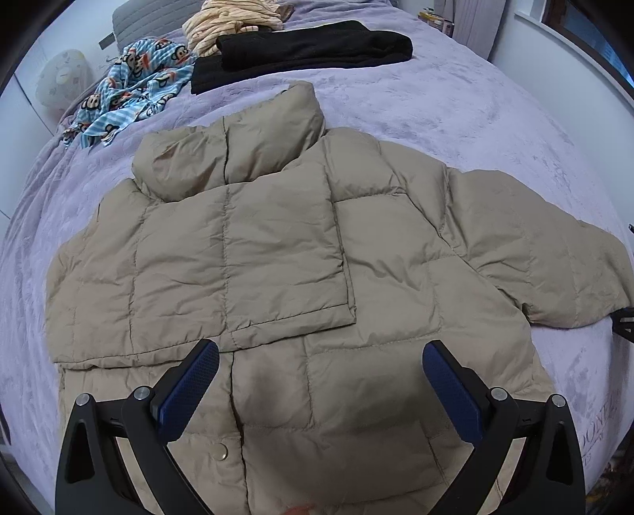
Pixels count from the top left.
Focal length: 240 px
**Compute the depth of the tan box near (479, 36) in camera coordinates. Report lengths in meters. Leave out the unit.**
Tan box not found.

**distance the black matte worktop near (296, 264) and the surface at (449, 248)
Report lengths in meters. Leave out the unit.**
No black matte worktop in this image.

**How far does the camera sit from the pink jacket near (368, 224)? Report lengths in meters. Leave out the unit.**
Not in view.

